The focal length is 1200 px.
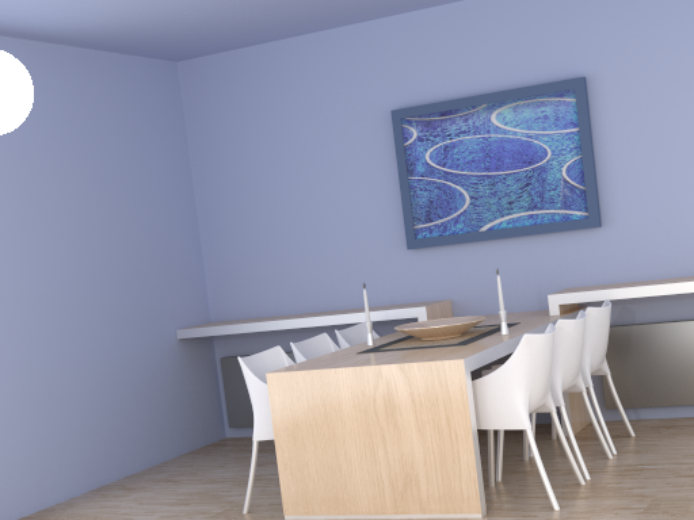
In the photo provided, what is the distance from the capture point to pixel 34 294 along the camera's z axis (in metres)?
6.86

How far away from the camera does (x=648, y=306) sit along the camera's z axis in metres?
7.29

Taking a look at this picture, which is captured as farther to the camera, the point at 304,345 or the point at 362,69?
the point at 362,69

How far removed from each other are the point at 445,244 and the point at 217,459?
2.02 meters

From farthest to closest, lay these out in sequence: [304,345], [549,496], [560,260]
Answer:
[560,260] > [304,345] > [549,496]

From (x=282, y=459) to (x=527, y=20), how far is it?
3304 millimetres

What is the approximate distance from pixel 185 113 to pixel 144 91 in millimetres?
482

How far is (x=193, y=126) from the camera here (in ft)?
28.0

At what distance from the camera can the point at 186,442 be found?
8106 millimetres

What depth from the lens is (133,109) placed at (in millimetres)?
7979

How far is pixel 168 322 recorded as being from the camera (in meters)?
8.08

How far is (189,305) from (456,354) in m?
3.20

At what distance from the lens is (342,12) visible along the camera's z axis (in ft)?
24.7

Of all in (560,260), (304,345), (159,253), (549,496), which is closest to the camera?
(549,496)

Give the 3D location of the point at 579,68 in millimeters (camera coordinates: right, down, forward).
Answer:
(1397, -1150, 7371)

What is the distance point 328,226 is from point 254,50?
1.32 meters

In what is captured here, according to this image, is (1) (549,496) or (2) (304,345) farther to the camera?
(2) (304,345)

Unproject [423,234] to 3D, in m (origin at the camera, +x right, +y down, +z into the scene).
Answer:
(0.49, -0.16, 7.78)

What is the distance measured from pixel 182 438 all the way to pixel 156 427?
312 mm

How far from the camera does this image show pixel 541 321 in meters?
6.74

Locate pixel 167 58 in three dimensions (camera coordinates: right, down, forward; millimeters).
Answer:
(-1242, -1385, 8357)

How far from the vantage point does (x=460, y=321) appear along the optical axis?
6650 millimetres

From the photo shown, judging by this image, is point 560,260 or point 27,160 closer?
point 27,160
